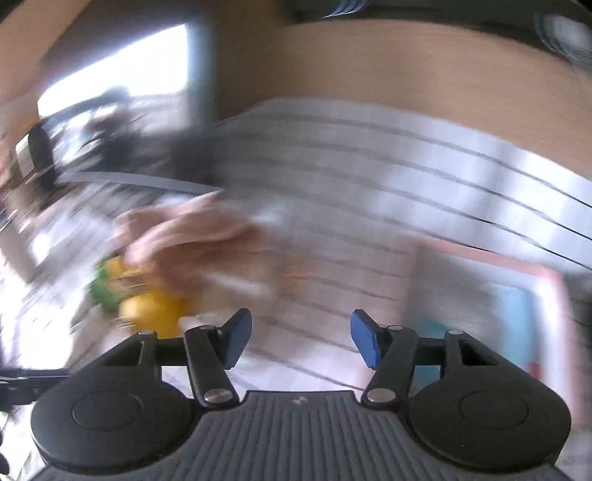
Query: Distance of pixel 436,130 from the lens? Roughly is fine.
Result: 279 mm
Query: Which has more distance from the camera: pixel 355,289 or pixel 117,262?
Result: pixel 355,289
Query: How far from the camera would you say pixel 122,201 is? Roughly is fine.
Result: 465 mm
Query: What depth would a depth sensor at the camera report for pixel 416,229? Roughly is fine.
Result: 325 mm
